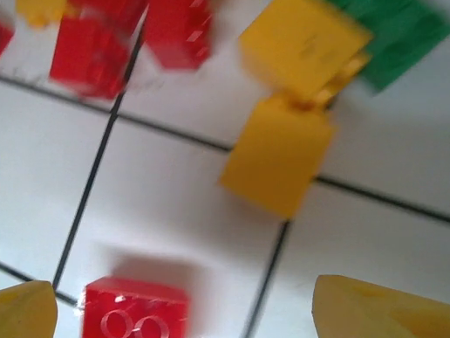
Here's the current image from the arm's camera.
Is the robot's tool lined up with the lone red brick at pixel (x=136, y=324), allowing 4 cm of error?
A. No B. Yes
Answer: A
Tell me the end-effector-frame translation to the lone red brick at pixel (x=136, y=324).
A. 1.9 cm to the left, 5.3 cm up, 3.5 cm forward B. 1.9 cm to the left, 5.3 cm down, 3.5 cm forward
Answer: B
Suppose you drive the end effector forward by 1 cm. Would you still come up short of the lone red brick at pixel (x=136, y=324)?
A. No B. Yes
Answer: B
